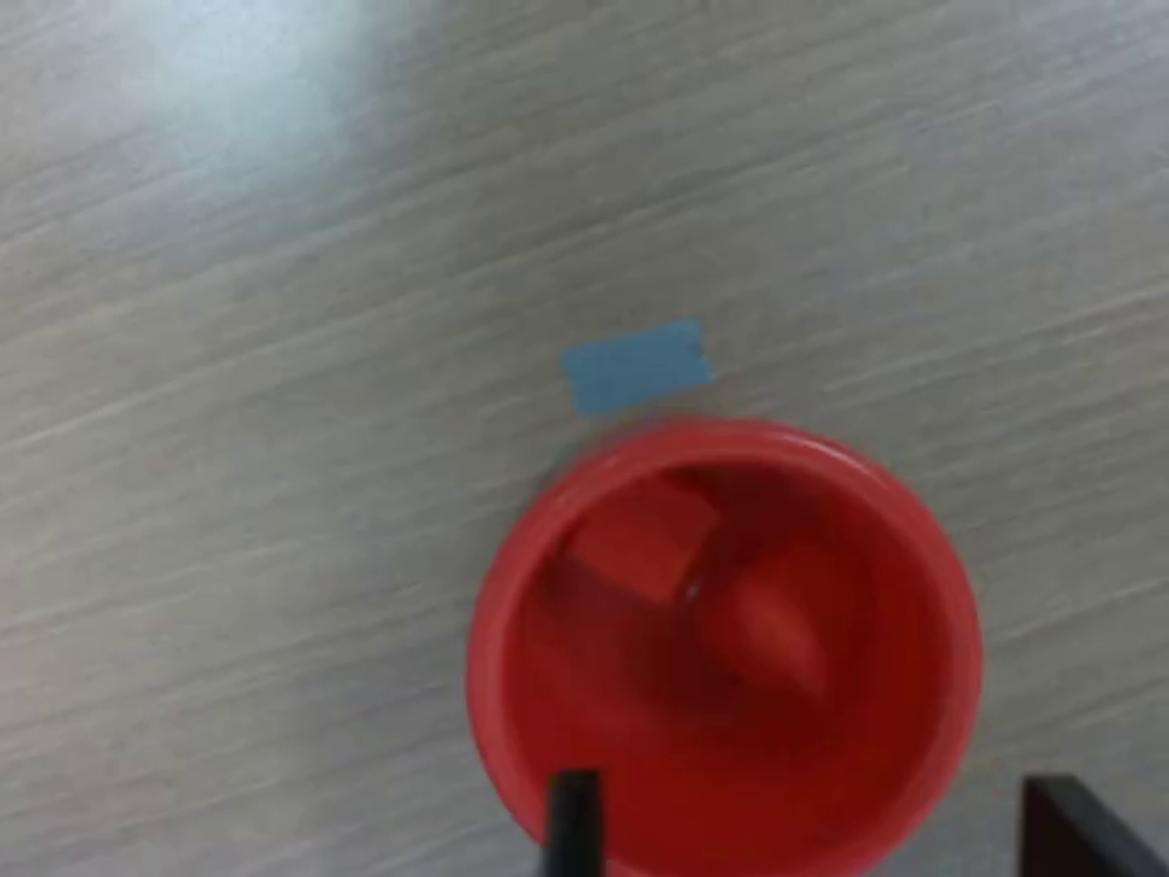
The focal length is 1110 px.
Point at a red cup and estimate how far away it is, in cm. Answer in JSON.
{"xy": [760, 671], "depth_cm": 27.5}
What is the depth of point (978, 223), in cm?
26.7
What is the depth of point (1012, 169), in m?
0.265
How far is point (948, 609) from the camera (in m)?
0.205
